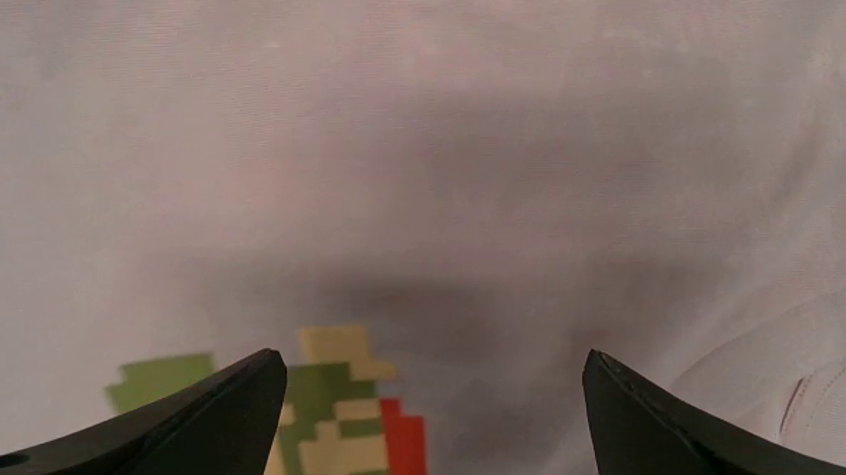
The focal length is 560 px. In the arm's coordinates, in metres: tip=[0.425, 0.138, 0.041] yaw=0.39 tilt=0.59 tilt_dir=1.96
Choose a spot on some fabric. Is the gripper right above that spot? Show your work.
Fabric: pixel (500, 166)
Spot straight below the gripper: (436, 334)
Error right in the picture ~ 0.018 m
Error up in the picture ~ 0.050 m
Picture right, in the arm's axes = (cos(yaw), sin(yaw)) = (cos(0.39), sin(0.39)) = (0.925, 0.380)
Picture up, in the arm's axes = (-sin(yaw), cos(yaw)) = (-0.380, 0.925)
Move = error right * picture right + error up * picture up = 0.018 * (0.925, 0.380) + 0.050 * (-0.380, 0.925) = (-0.002, 0.053) m
Goal = tip + move = (0.425, 0.138) + (-0.002, 0.053) = (0.423, 0.191) m
Distance to move = sqrt((-0.002)**2 + 0.053**2) = 0.053 m
Lined up (within 0.02 m)? 0.053 >= 0.02, so no
